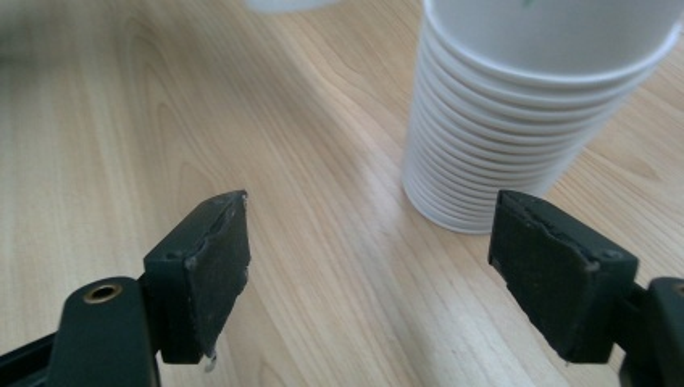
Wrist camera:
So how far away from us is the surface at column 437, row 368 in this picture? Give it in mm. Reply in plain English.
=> Looking through the camera, the surface at column 437, row 368 is about 150 mm away.
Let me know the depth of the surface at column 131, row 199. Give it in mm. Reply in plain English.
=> The surface at column 131, row 199 has a depth from the camera of 205 mm.
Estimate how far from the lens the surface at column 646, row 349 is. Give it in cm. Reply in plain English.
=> The surface at column 646, row 349 is at a depth of 6.1 cm.
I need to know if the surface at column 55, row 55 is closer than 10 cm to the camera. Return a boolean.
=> False
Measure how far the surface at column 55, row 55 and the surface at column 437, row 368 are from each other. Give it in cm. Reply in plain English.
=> Straight-line distance, the surface at column 55, row 55 to the surface at column 437, row 368: 35.1 cm.
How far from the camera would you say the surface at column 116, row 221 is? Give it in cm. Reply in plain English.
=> From the viewpoint of this photo, the surface at column 116, row 221 is 19.9 cm away.
